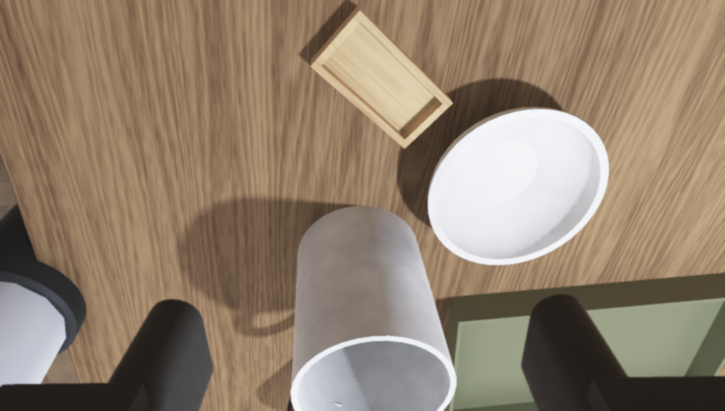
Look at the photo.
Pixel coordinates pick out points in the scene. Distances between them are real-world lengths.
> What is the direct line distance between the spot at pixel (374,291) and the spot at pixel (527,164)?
~5.4 in
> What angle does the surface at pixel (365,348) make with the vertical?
~0°
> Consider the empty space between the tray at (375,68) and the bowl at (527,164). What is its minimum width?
~0.7 in
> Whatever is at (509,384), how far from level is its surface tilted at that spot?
~0°
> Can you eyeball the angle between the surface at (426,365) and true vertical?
~0°
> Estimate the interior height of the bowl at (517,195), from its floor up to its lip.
~1.1 in
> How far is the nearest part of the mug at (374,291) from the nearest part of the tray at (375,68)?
~2.1 in
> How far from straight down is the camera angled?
~34°
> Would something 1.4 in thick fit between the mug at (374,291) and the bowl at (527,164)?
No
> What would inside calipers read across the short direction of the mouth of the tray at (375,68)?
~1.2 in
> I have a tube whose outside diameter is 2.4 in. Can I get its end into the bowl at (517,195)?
Yes
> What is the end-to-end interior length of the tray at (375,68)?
~2.6 in
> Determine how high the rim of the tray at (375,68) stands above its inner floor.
~0.3 in
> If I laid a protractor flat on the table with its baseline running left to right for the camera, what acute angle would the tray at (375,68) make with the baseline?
~44°
